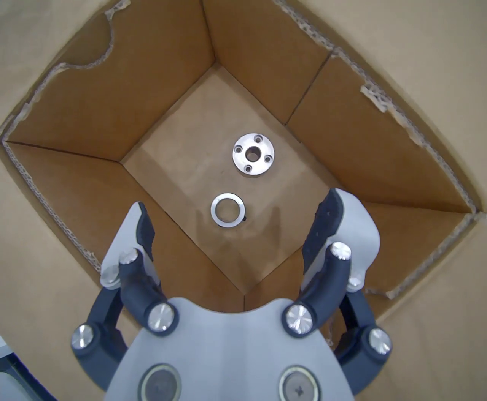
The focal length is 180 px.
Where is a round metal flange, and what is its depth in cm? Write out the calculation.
Pixel: (252, 152)
Edge pixels: (232, 154), (274, 154)
Span in the image = 274 - 232 = 42 px
Actual span: about 5.7 cm
Depth = focal length * actual span / span in the image = 180 * 5.7 / 42 = 24.4 cm
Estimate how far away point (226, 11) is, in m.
0.163
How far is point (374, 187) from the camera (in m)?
0.186
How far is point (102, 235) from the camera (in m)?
0.155
